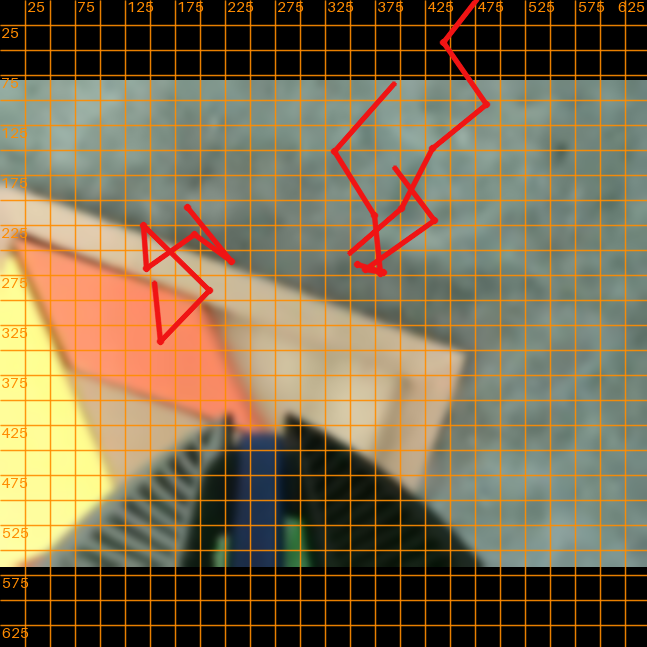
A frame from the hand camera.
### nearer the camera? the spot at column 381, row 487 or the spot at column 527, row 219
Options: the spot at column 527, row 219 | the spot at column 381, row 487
the spot at column 381, row 487

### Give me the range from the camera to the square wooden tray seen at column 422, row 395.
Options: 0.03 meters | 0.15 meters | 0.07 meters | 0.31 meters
0.15 meters

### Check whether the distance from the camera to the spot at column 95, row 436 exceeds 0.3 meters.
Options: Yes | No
No

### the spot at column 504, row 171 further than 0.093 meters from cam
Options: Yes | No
Yes

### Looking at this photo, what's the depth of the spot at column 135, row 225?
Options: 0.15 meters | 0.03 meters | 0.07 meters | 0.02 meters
0.15 meters

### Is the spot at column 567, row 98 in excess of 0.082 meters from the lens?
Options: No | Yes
Yes

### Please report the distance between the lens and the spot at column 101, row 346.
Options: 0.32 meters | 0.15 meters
0.15 meters

